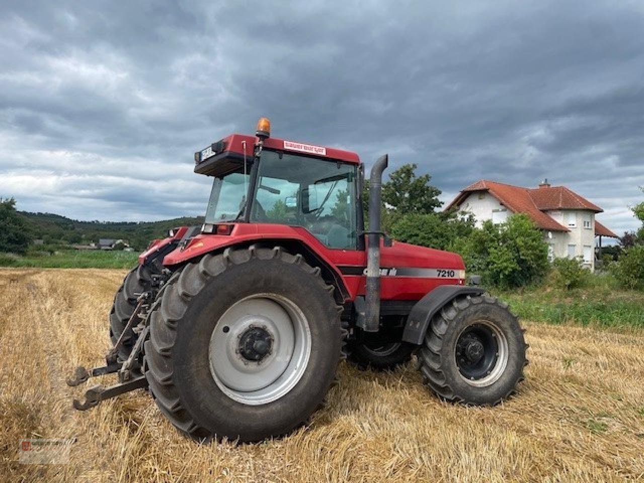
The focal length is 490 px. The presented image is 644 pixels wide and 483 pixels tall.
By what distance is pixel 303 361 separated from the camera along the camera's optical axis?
146 inches

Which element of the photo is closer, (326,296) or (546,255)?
(326,296)

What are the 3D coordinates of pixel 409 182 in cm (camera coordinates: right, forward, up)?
(651, 3644, 441)

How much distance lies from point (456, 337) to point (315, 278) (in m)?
1.58

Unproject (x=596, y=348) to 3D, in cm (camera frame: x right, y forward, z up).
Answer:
(410, 730, -160)

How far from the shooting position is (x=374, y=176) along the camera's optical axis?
4.26 meters

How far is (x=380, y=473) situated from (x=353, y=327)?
6.10 feet

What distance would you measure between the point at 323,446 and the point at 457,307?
6.19ft

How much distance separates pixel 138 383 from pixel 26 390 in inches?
64.4

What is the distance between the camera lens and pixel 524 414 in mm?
4152

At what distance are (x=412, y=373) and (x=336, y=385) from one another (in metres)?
1.19

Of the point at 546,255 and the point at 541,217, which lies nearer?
the point at 546,255

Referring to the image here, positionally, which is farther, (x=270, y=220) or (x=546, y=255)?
(x=546, y=255)

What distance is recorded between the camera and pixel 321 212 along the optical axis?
4.37m

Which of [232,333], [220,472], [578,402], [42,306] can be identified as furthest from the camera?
[42,306]

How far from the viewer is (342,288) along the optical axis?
4051 mm

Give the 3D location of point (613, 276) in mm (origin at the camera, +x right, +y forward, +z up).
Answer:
(9275, 15539, -1112)

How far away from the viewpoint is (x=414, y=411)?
13.4 feet

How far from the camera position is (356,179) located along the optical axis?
15.1 feet

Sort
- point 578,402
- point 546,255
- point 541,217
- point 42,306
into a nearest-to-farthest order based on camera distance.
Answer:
point 578,402
point 42,306
point 546,255
point 541,217

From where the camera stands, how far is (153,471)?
2.92 m

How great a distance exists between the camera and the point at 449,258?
17.4 ft

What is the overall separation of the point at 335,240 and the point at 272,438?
1.75 meters
